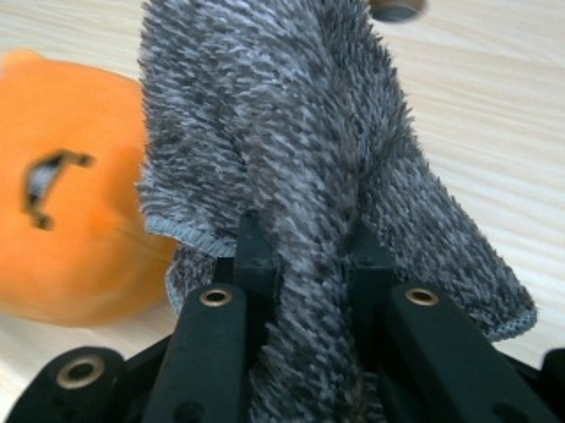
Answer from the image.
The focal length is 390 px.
For the plush toy at (30, 219) and the grey cloth at (288, 159), which is farther from the camera?
plush toy
Tell me the distance between the surface at (318, 101) and the grey cloth at (288, 159). (Unit: millimetres) Leave out the unit.
14
What distance separates the surface at (465, 83) from the camera? (Unit: millimetres) Leave out the unit.
267
Please tell me the depth of the surface at (94, 302) as seen from the camera. (Unit: millimetres) Leave out the unit.
155
